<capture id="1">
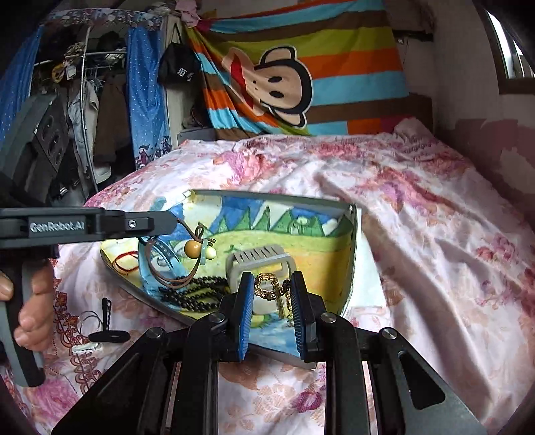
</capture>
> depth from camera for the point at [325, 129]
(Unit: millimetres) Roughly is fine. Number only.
1341
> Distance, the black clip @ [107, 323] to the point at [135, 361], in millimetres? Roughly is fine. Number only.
236
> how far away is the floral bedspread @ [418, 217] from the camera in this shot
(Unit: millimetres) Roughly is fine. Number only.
361
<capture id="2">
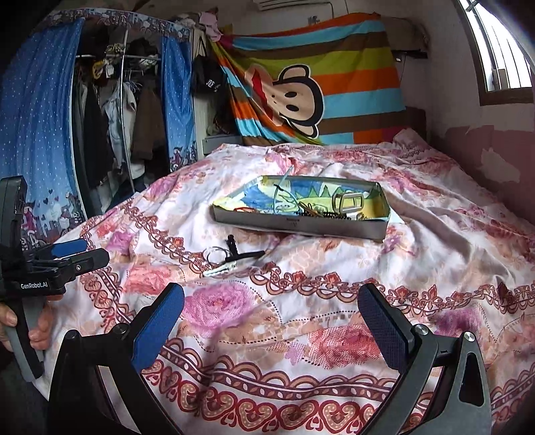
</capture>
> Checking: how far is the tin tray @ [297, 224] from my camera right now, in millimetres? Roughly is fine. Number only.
361
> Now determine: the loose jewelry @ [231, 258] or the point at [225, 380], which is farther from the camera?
loose jewelry @ [231, 258]
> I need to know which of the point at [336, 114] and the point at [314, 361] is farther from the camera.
point at [336, 114]
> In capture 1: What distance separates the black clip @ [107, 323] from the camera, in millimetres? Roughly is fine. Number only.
189
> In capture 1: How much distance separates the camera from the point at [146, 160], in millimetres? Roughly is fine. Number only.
1072
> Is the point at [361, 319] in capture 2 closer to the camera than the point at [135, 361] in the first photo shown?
No.
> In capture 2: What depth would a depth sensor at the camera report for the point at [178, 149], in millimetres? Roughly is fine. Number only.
1227
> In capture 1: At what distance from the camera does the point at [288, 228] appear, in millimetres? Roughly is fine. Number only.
317
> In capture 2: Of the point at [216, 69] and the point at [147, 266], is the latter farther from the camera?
No.
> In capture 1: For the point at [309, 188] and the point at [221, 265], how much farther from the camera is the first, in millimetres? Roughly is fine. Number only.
240
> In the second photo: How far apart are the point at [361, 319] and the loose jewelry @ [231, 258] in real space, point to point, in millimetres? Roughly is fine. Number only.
228
